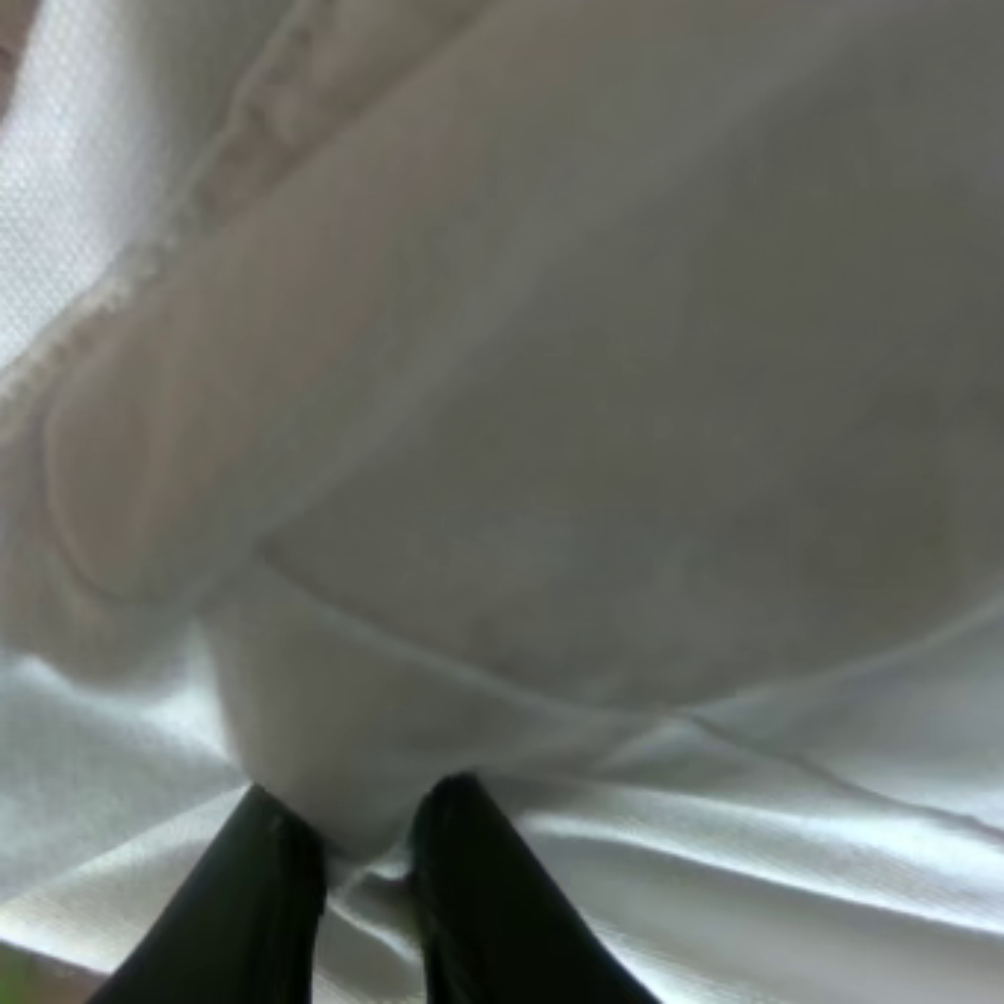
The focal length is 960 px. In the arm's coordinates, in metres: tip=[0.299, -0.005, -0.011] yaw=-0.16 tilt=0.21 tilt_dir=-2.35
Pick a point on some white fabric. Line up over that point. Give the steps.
White fabric: at (605, 413)
Where the gripper would land: (358, 814)
Offset right in the image: about 0.016 m
Offset up in the image: about 0.050 m
Image right, in the arm's axes = (cos(yaw), sin(yaw)) = (cos(-0.16), sin(-0.16)) = (0.987, -0.159)
Image up, in the arm's axes = (-sin(yaw), cos(yaw)) = (0.159, 0.987)
Move = offset right * image right + offset up * image up = 0.016 * (0.987, -0.159) + 0.050 * (0.159, 0.987) = (0.024, 0.047) m
Goal = tip + move = (0.299, -0.005) + (0.024, 0.047) = (0.323, 0.042) m
Distance to move = sqrt(0.024^2 + 0.047^2) = 0.053 m
Lined up already (within 0.02 m)? 0.053 >= 0.02, so no
